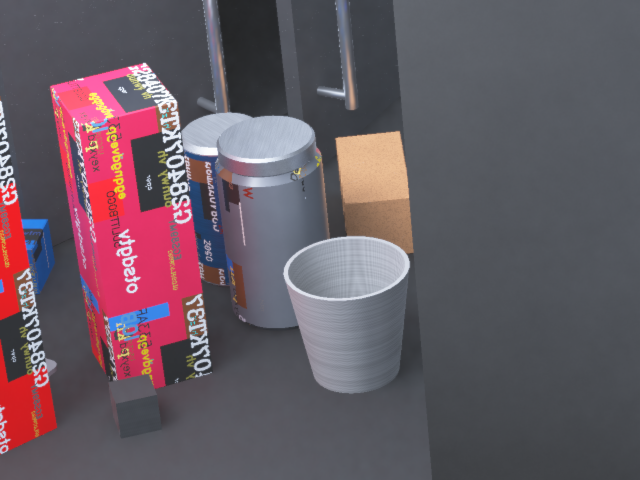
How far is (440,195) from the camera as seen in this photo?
1.411m

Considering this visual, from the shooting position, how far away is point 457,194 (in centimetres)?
141.0

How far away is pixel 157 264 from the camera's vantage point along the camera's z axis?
1730 mm

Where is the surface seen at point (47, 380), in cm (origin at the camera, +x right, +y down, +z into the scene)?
(-19.1, 9.9, 172.1)

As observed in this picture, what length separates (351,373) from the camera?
68.34 inches

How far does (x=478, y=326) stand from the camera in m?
1.453

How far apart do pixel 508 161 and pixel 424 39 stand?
0.292 ft

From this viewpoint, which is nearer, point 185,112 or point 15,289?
point 15,289

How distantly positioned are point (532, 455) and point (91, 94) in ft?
1.388

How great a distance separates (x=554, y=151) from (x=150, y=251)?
422mm

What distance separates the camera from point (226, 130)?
5.914 feet

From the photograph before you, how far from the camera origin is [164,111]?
167.8 centimetres

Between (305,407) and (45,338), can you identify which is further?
(45,338)

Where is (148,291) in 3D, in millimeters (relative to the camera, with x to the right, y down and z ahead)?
(-121, 36, 1737)

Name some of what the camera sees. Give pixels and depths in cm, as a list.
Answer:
- cube (135, 406): 171.4 cm
- box (375, 188): 190.4 cm

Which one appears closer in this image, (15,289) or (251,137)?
(15,289)

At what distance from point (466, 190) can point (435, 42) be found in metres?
0.095

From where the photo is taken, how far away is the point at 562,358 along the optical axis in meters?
1.457
